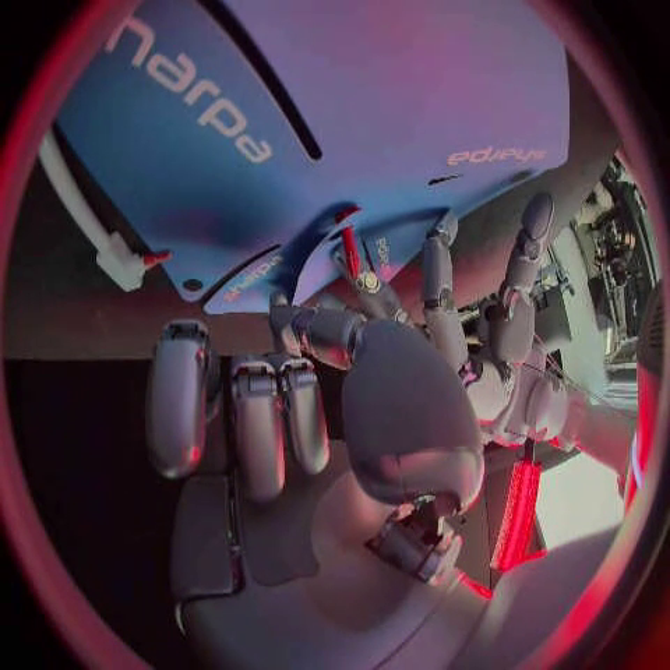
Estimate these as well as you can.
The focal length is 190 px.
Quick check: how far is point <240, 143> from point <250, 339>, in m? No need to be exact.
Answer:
0.23 m
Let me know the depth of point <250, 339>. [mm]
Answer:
259 mm
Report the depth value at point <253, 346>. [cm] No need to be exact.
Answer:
29 cm
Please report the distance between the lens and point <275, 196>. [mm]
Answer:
82 mm
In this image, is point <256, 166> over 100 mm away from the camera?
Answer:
no
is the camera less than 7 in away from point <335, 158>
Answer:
yes
